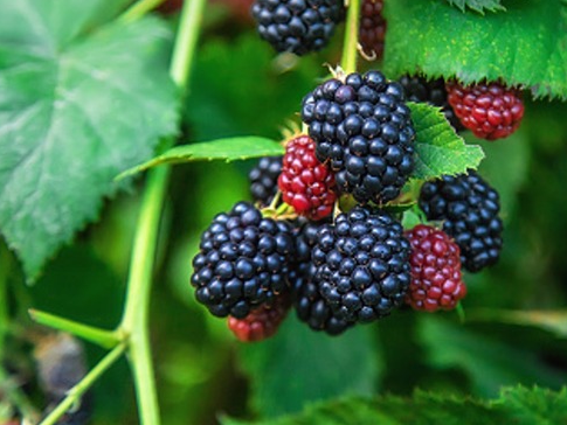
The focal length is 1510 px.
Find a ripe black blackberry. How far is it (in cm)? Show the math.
Location: (362, 134)
Edge pixels: (336, 78), (391, 199)
Apparent size = √((391 − 336)² + (199 − 78)²) = 133 px
Physical size ≈ 2.5 cm
Depth = focal length × physical size ÷ apparent size = 1510 × 2.5 ÷ 133 = 28.4 cm
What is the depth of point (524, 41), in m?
0.309
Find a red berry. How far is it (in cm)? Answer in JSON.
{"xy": [374, 12], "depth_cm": 31.8}
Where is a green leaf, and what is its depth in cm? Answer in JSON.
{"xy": [499, 42], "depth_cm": 30.6}
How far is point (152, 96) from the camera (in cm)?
35.1
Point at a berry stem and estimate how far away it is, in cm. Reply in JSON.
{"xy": [352, 27], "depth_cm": 30.4}
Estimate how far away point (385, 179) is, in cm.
28.1
